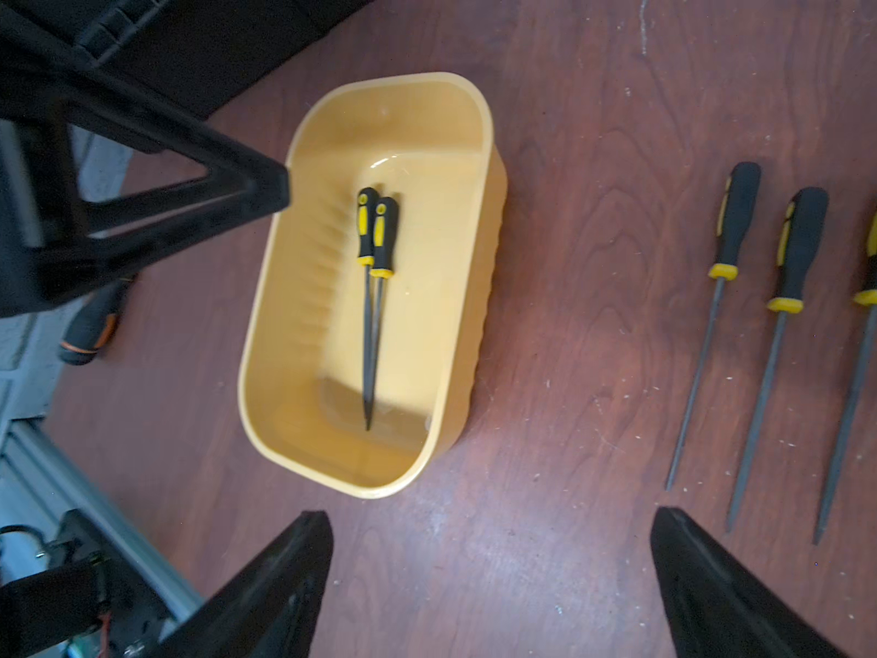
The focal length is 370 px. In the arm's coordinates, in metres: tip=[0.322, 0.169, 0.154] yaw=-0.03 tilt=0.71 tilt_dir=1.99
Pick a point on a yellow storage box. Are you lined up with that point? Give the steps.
Yellow storage box: at (399, 135)
Spot straight below the gripper: (576, 449)
Gap right in the picture ≈ -0.129 m
Gap up in the picture ≈ 0.218 m
Picture right, in the arm's axes = (cos(yaw), sin(yaw)) = (cos(-0.03), sin(-0.03)) = (1.000, -0.030)
Picture up, in the arm's axes = (-sin(yaw), cos(yaw)) = (0.030, 1.000)
Move = gap right × picture right + gap up × picture up = -0.129 × (1.000, -0.030) + 0.218 × (0.030, 1.000) = (-0.122, 0.222) m
Goal = tip + move = (0.322, 0.169) + (-0.122, 0.222) = (0.200, 0.391) m
Length of the move = √((-0.122)² + 0.222²) = 0.253 m
Lined up (within 0.02 m)? 0.253 ≥ 0.02, so no
